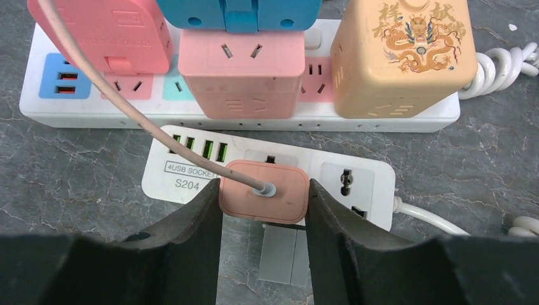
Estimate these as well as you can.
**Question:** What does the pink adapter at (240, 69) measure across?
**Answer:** I'd say 2.2 inches.

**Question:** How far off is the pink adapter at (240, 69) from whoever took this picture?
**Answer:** Depth: 4.9 inches.

